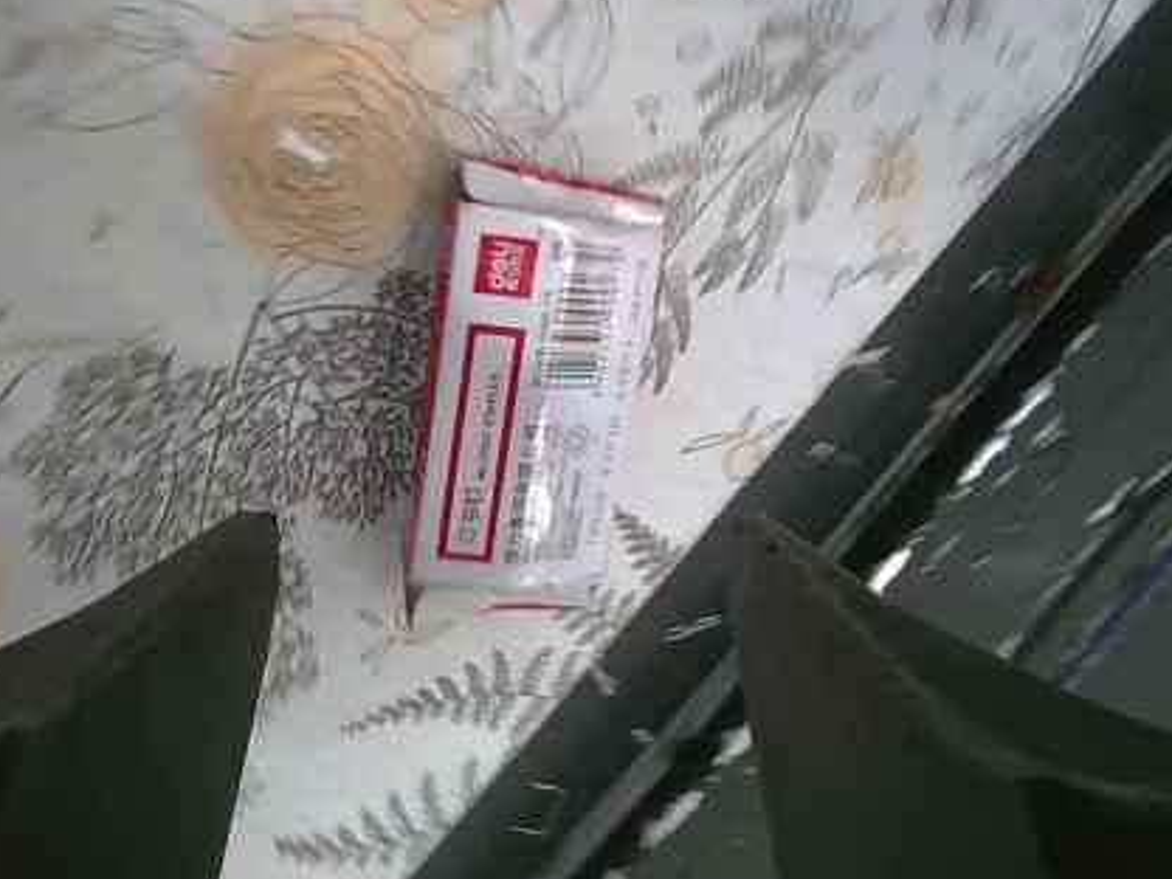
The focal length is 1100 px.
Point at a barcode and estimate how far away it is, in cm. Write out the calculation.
Pixel: (590, 285)
Edges: (569, 386), (596, 242)
Size in pixels = √((596 − 569)² + (386 − 242)²) = 147 px
Physical size ≈ 2.5 cm
Distance = focal length × physical size / size in pixels = 1100 × 2.5 / 147 = 18.7 cm
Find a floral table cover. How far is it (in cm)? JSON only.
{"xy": [63, 43], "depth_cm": 17.1}
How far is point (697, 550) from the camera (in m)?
0.232
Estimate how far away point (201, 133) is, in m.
0.180
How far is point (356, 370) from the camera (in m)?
0.198
